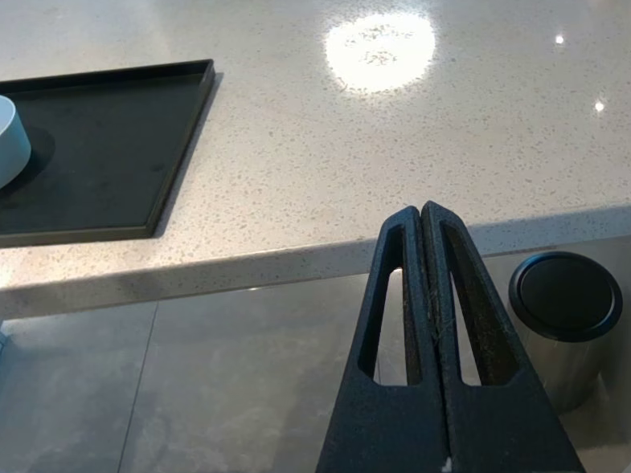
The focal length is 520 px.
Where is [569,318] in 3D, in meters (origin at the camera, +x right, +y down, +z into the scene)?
(0.449, 0.145, 0.858)

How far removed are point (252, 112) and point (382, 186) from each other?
0.580 ft

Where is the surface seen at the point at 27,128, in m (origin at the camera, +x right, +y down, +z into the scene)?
(-0.293, -0.111, 0.570)

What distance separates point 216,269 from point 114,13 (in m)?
0.51

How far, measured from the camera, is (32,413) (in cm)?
131.4

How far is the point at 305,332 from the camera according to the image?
4.239 ft

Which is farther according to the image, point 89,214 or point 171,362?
point 171,362

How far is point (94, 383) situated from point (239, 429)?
0.41 m

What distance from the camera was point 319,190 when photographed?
427 millimetres

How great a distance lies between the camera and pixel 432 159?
426 mm

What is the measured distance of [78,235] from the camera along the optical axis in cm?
43.4

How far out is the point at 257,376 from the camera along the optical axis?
48.93 inches

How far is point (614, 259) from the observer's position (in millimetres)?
906

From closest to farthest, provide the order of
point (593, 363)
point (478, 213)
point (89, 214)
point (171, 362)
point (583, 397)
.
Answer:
point (478, 213) → point (89, 214) → point (593, 363) → point (583, 397) → point (171, 362)

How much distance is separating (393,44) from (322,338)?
850mm

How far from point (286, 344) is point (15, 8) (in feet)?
2.78

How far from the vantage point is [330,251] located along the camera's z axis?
0.39 metres

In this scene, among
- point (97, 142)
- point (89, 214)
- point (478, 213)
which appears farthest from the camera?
point (97, 142)

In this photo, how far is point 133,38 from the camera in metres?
0.68

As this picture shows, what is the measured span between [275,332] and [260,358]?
0.08 metres

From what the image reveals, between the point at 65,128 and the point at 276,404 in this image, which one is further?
the point at 276,404

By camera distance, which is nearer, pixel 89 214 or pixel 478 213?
pixel 478 213

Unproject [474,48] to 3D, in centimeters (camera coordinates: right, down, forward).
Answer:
(16.7, -19.6, 52.3)
